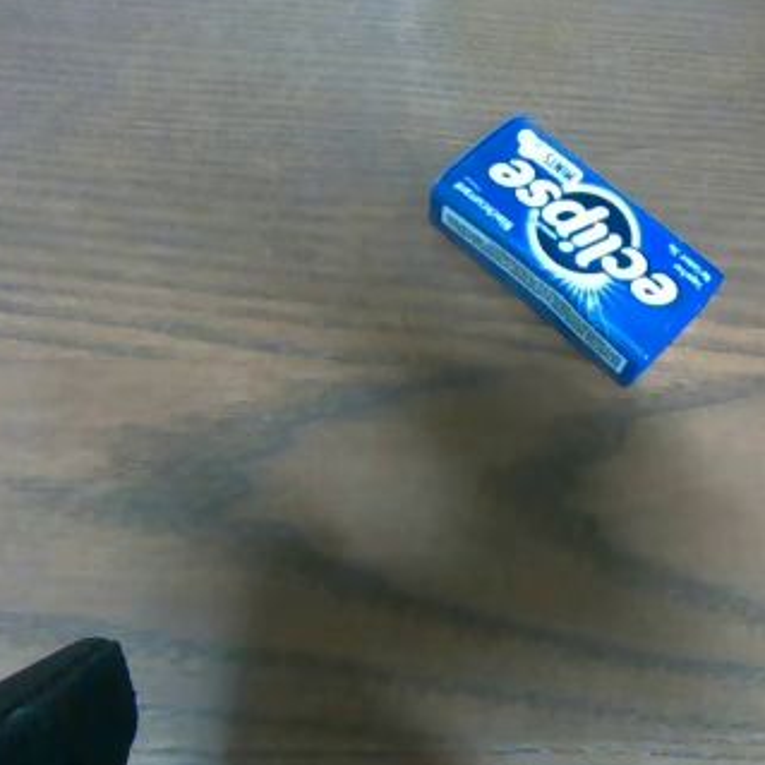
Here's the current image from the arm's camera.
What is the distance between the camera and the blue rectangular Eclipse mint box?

210 mm

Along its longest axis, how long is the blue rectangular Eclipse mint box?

76 mm

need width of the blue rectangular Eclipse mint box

39 mm

